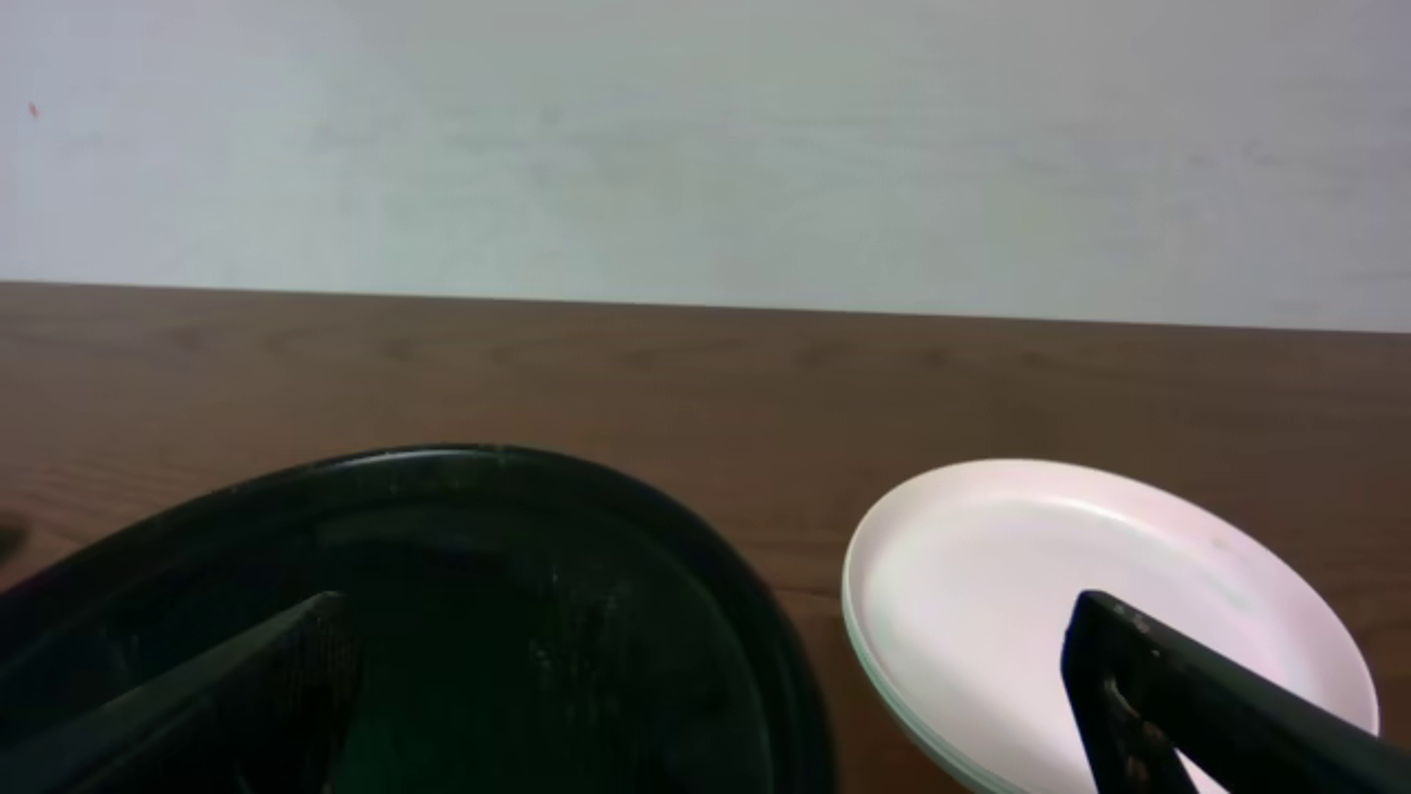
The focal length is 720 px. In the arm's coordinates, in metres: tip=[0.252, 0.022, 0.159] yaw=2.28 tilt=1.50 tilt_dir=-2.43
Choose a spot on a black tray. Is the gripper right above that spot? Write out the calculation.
Black tray: pixel (554, 468)
Spot straight below the gripper: below the image
Offset right in the image: about -0.087 m
Offset up in the image: about 0.256 m
Image right, in the arm's axes = (cos(yaw), sin(yaw)) = (cos(2.28), sin(2.28)) = (-0.651, 0.759)
Image up, in the arm's axes = (-sin(yaw), cos(yaw)) = (-0.759, -0.651)
Move = offset right * image right + offset up * image up = -0.087 * (-0.651, 0.759) + 0.256 * (-0.759, -0.651) = (-0.138, -0.233) m
New position = tip + move = (0.252, 0.022) + (-0.138, -0.233) = (0.114, -0.211) m
Length of the move = sqrt((-0.138)^2 + (-0.233)^2) = 0.271 m
Lined up (within 0.02 m)? 0.271 >= 0.02, so no
